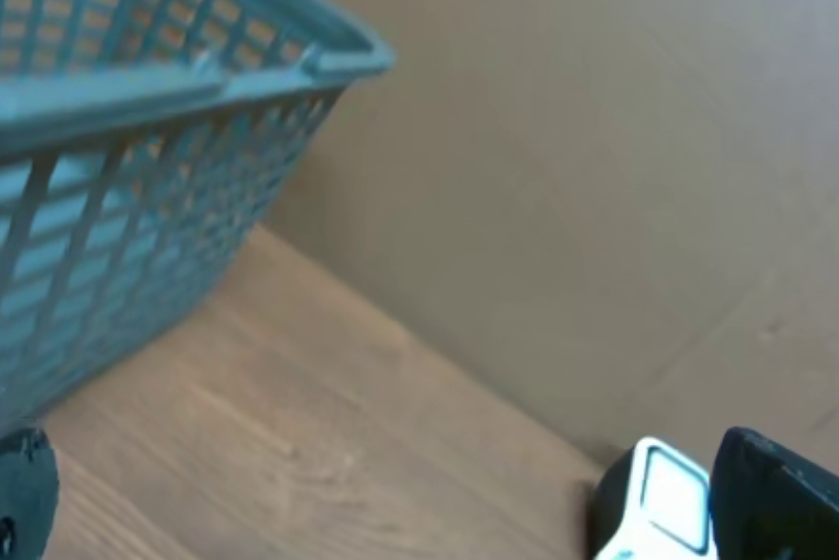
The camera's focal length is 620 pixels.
How far ahead, along the approach direction, is the grey plastic basket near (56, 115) from the gripper fingers, in centimetres? Just the number. 9.5
The grey plastic basket: left or right of the hand? left
To aim straight at the grey plastic basket, how far up or down in the tool frame should the gripper travel, in centimetres? Just the number. Positive means down. -3.0
